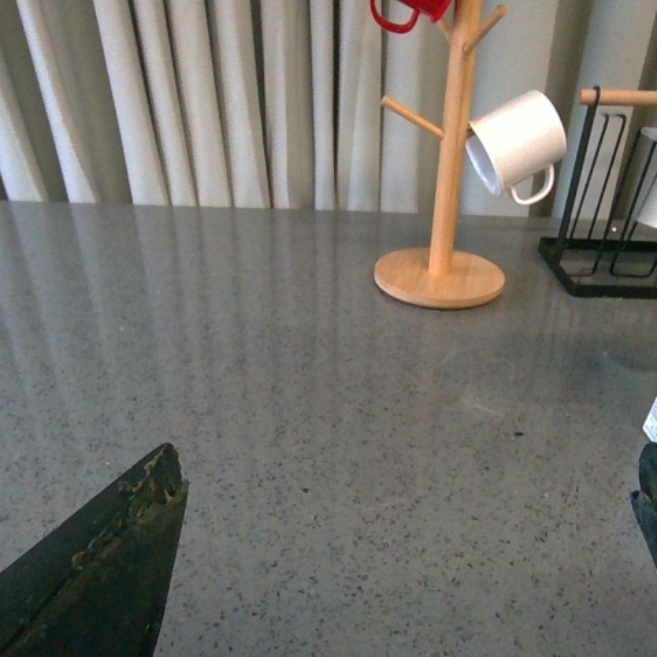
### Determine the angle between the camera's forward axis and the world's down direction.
Approx. 61 degrees

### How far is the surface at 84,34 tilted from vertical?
Approx. 5 degrees

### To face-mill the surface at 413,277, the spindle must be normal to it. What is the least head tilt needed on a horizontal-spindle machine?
Approx. 90 degrees

